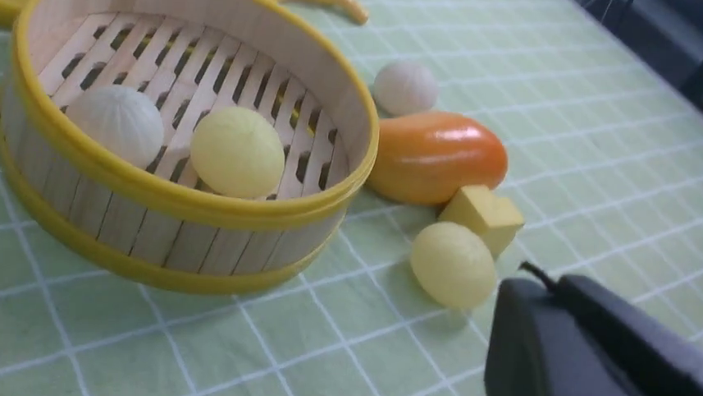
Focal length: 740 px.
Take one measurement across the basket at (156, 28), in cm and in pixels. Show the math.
Actual size ≈ 19.5 cm
Edges: (6, 76), (361, 185)
Apparent size = √((361 − 6)² + (185 − 76)²) = 371 px
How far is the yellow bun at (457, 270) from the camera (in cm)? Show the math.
Actual size ≈ 5.3 cm
Edges: (424, 228), (481, 301)
Apparent size = √((481 − 424)² + (301 − 228)²) = 93 px
Distance from the camera = focal length × actual size / apparent size = 740 × 5.3 / 93 = 42.2 cm
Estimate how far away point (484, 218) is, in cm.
46.8
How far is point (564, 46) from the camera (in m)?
0.806
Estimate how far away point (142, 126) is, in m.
0.377
